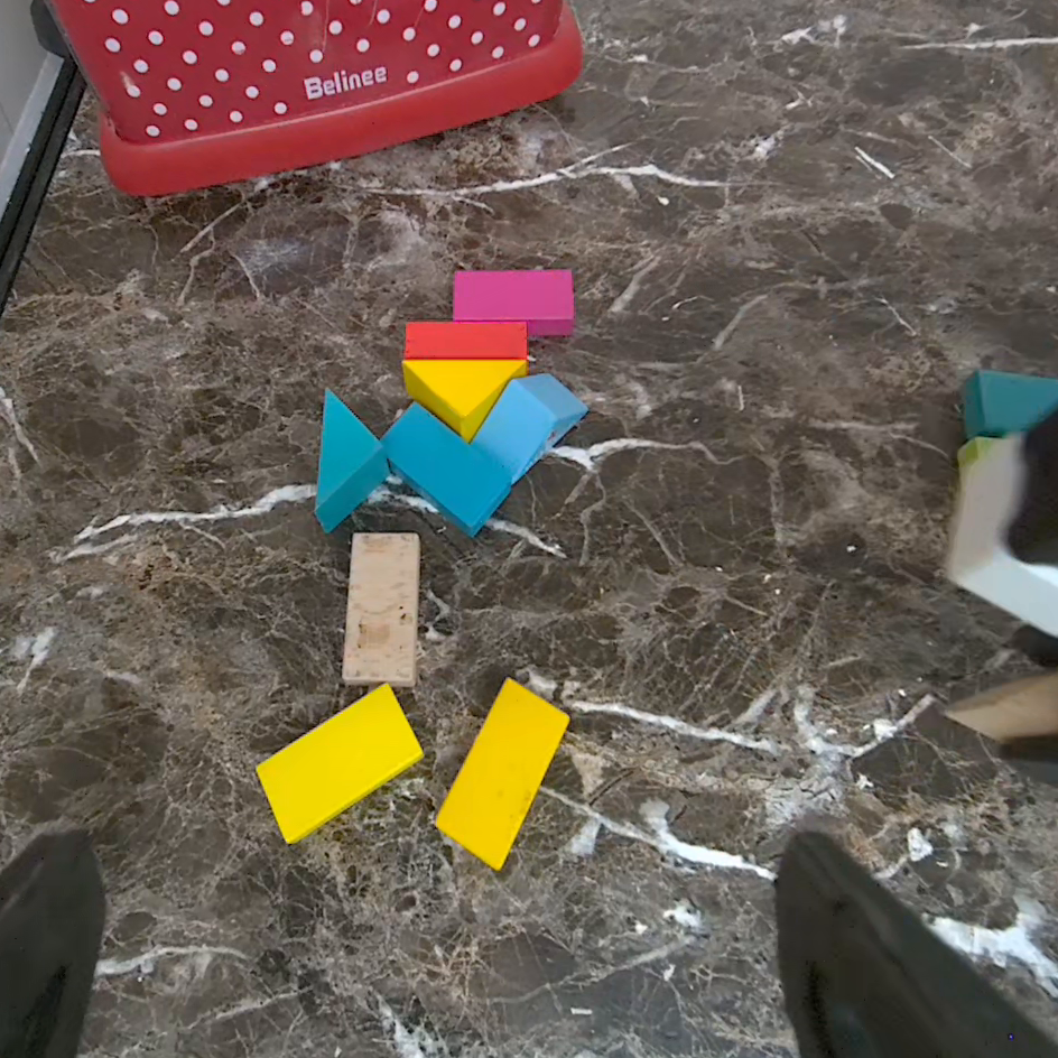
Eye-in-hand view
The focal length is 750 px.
Along whichever side is longest, how long is the yellow brick at (340, 761)? Answer in cm. Leave out the unit. 6.1
